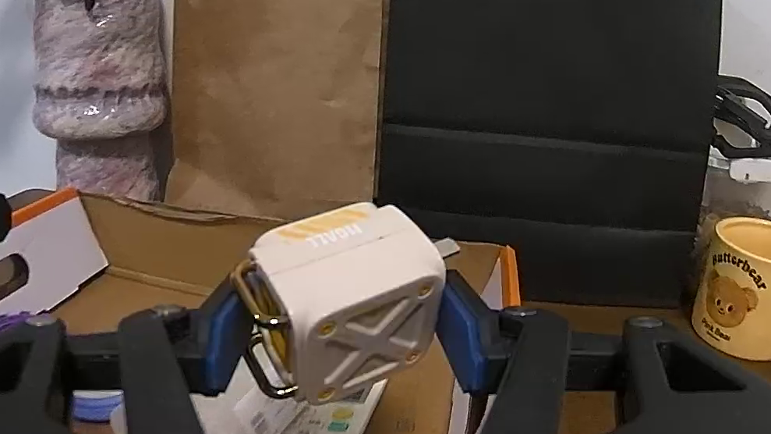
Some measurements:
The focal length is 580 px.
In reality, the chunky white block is 4.5 cm wide.
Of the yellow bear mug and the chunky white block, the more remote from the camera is the yellow bear mug.
